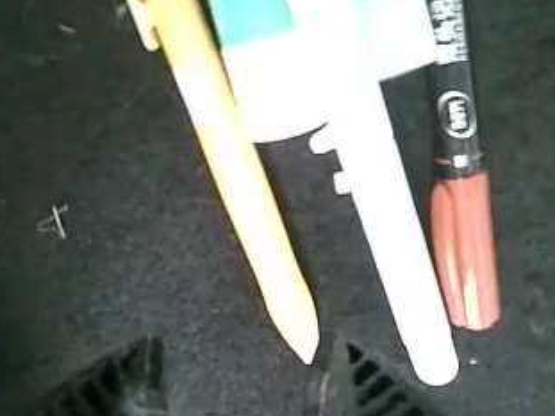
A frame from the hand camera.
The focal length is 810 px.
Depth of point [420, 161] from the viewer, in cm? Roughly 21.2 cm
Of point [529, 206] and point [400, 25], which sits deeper in the scene? Point [529, 206]
Can you measure point [420, 161] to point [198, 324], in cm? Roughly 7.1 cm
Point [234, 2] or point [198, 324]: which one is nearer the camera? Point [234, 2]
